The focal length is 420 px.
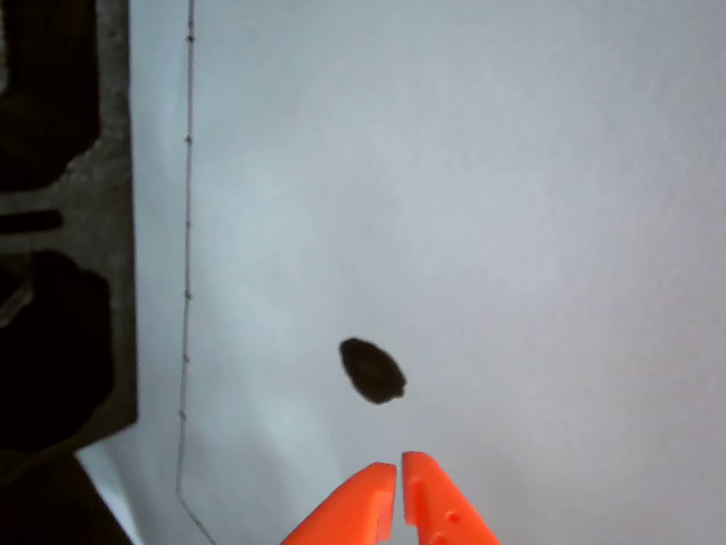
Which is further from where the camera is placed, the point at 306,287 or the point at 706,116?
the point at 306,287

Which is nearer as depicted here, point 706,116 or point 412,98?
point 706,116

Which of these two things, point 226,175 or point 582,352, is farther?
point 226,175

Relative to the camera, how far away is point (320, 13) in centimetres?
13.5

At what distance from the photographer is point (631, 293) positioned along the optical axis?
0.09m

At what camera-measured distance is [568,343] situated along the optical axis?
0.10m

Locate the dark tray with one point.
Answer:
(53, 231)

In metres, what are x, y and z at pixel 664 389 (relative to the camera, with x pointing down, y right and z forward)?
(0.026, 0.068, 0.093)

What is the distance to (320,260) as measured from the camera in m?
0.15

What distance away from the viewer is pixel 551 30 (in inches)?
3.78

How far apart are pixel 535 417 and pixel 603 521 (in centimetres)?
3.0

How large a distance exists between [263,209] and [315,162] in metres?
0.04

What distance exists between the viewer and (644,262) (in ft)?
0.30

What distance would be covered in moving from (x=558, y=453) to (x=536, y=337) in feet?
0.11

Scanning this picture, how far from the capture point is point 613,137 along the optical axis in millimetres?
92

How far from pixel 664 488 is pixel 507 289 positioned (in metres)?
0.06

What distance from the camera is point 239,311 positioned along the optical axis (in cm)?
19.4

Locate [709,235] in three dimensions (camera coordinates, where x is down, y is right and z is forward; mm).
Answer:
(-8, 70, 84)
